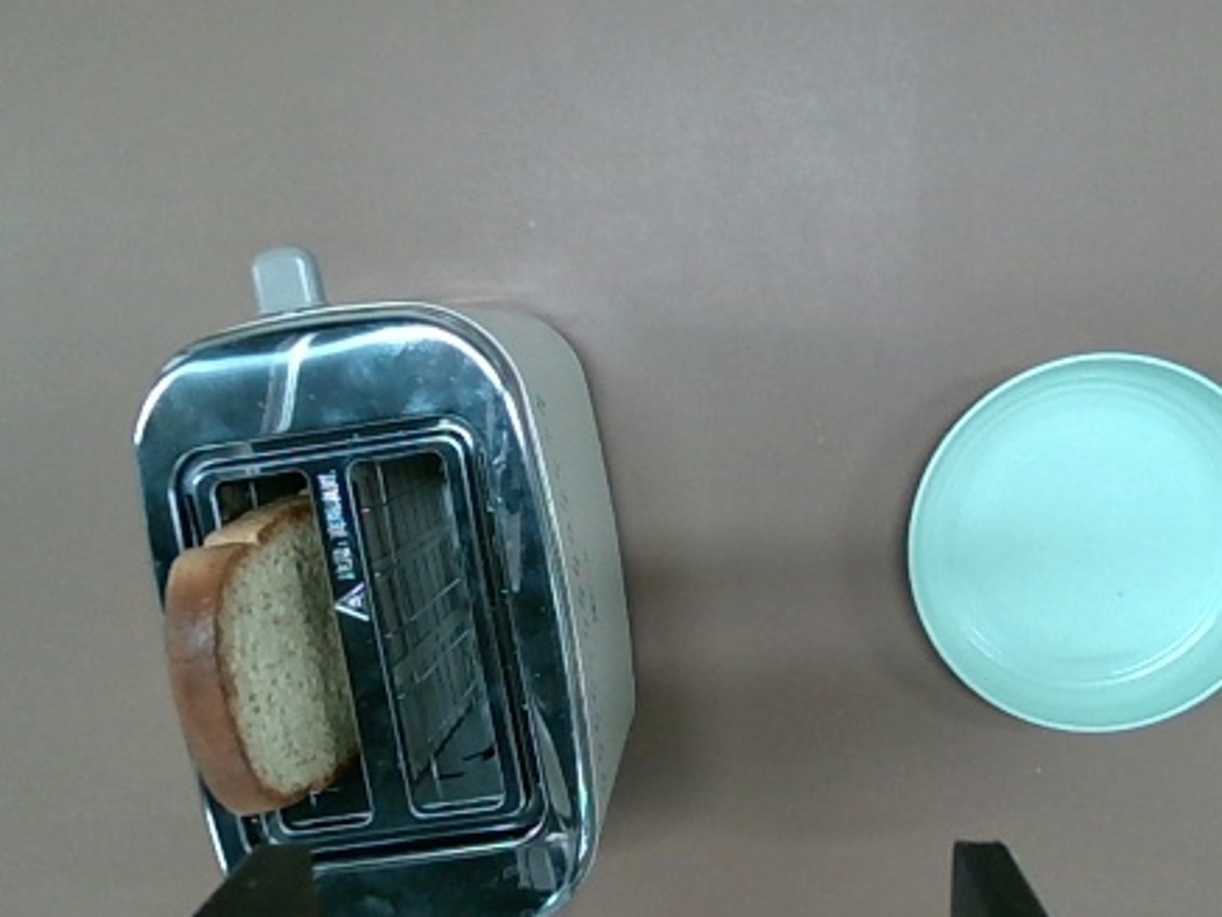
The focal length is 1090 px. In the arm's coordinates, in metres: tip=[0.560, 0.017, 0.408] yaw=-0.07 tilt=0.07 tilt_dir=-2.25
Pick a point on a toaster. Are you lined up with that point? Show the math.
Toaster: at (432, 429)
Going straight down, the gripper lands at: (718, 459)
Offset right in the picture ≈ -0.098 m
Offset up in the picture ≈ 0.040 m
Picture right, in the arm's axes = (cos(yaw), sin(yaw)) = (cos(-0.07), sin(-0.07)) = (0.998, -0.070)
Picture up, in the arm's axes = (-sin(yaw), cos(yaw)) = (0.070, 0.998)
Move = offset right · picture right + offset up · picture up = -0.098 · (0.998, -0.070) + 0.040 · (0.070, 0.998) = (-0.095, 0.047) m
Goal = tip + move = (0.560, 0.017) + (-0.095, 0.047) = (0.465, 0.064) m
Length of the move = √((-0.095)² + 0.047²) = 0.106 m
Lined up (within 0.02 m)? 0.106 ≥ 0.02, so no
